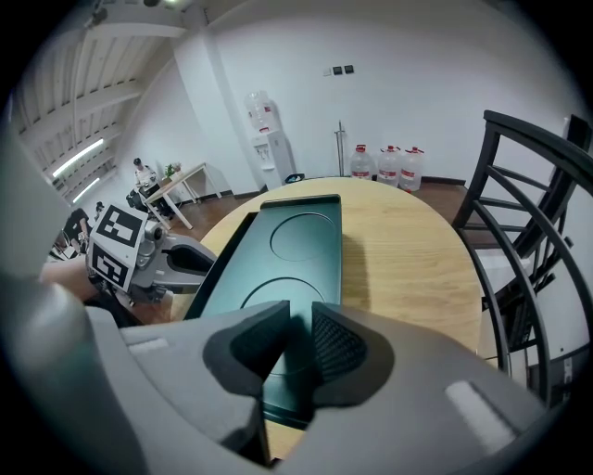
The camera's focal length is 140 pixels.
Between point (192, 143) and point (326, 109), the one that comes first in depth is point (326, 109).
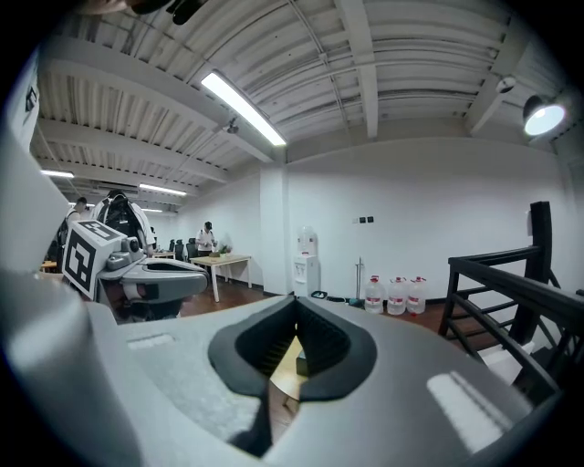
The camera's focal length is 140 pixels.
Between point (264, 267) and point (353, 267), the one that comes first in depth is point (353, 267).
